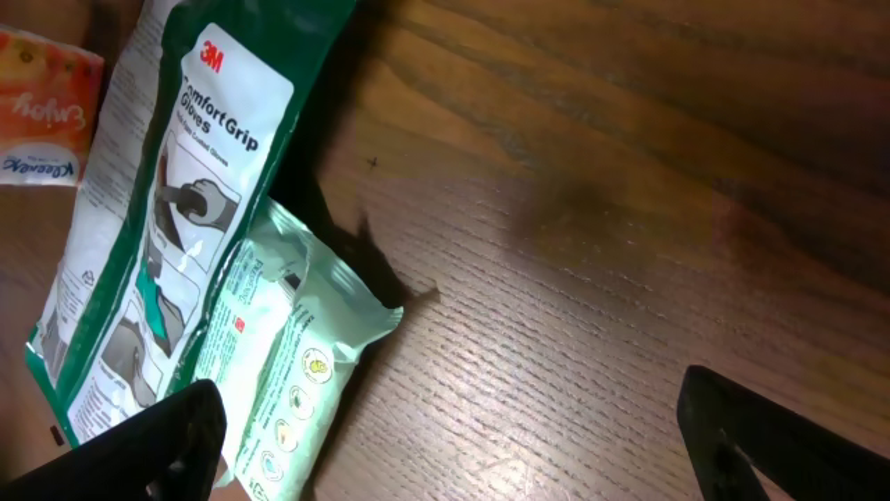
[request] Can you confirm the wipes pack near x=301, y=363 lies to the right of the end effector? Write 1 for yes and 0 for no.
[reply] 0
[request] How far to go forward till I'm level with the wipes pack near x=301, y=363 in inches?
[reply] 2.1 inches
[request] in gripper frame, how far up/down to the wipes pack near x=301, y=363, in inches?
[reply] down by 1.2 inches
